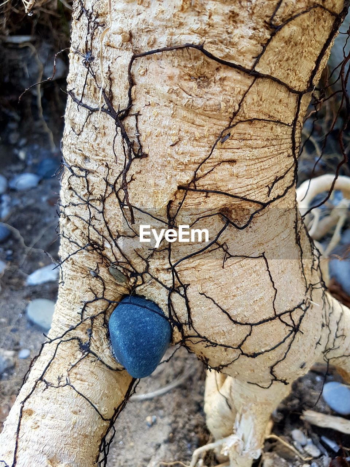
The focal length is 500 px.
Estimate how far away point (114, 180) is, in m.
0.304
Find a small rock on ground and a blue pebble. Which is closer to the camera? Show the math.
Small rock on ground: pixel (41, 312), depth: about 52.4 cm
Blue pebble: pixel (138, 335), depth: about 31.3 cm
Compare the depths: 31.3 < 52.4
Closer to the camera: blue pebble
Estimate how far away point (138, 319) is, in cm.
31.7
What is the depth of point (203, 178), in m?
0.295
